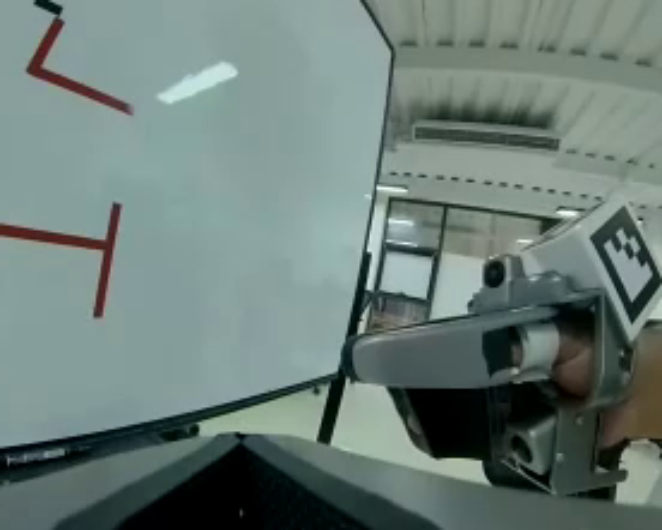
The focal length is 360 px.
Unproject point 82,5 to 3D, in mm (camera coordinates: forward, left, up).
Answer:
(243, 222, 253)

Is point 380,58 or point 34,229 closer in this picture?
point 34,229

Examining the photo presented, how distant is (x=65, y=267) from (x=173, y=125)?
0.659 ft

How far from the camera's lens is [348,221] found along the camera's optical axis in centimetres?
82.8

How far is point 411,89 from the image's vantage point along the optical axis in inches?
135.87

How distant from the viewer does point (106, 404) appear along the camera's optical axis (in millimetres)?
340

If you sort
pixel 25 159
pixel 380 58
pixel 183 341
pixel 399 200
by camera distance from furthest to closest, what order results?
1. pixel 399 200
2. pixel 380 58
3. pixel 183 341
4. pixel 25 159

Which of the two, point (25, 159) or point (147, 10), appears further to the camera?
point (147, 10)

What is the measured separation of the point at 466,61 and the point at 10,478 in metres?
3.315

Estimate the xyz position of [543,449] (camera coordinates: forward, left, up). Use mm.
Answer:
(182, -120, -99)

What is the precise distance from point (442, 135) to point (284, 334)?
3.840 m

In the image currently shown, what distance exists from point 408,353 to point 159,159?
333 mm

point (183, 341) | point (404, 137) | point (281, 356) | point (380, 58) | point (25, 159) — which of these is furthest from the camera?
point (404, 137)

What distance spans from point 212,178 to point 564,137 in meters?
4.420

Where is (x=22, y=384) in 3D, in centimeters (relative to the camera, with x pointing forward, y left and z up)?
(25.0, 28.3, -11.8)

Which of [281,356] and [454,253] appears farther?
[454,253]

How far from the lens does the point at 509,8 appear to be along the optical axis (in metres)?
2.088

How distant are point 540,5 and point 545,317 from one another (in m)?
2.799

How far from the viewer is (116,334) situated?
342 millimetres

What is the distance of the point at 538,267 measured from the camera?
0.219 m

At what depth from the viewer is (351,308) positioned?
0.915 meters

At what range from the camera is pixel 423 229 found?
488.3 cm

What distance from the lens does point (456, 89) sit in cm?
332.9
